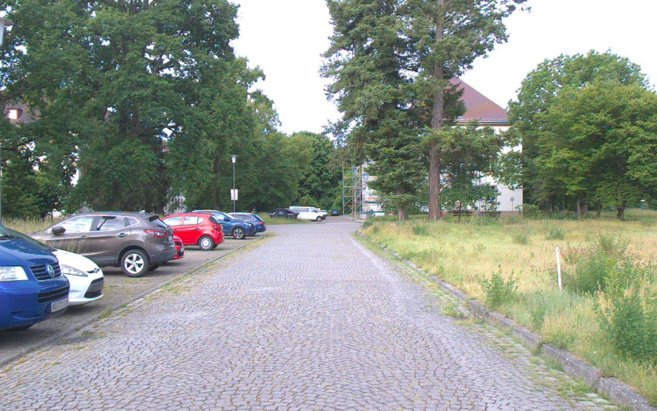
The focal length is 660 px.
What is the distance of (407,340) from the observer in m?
7.92

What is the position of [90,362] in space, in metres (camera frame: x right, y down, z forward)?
(-2.55, 1.60, 7.12)

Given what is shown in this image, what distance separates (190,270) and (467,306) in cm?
979

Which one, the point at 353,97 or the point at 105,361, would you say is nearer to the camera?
the point at 105,361

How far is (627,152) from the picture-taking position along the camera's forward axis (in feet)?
167

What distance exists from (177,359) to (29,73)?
45633mm

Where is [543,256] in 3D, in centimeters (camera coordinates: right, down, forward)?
(639, 145, 1931)

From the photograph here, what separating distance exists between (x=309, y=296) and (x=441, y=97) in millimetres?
38802

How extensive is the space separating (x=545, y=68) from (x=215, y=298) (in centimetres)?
6901

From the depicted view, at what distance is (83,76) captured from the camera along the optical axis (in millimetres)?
49525

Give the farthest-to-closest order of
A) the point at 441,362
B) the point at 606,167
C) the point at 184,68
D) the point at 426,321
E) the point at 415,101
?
the point at 184,68 → the point at 606,167 → the point at 415,101 → the point at 426,321 → the point at 441,362

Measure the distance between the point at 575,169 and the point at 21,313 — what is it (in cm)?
5373

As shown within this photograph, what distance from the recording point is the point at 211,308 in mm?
10955

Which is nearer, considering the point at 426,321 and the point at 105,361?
the point at 105,361

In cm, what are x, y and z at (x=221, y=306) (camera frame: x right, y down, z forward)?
(-182, 163, 1120)

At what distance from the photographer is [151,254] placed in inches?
664

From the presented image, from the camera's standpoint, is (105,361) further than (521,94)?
No

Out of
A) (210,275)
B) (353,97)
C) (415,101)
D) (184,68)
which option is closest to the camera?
(210,275)

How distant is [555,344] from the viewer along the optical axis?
720cm

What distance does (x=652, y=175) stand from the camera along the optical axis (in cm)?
4728

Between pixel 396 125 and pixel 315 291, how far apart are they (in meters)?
36.7

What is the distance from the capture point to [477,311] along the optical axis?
10228 mm

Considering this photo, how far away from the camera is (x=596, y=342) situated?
6.68m
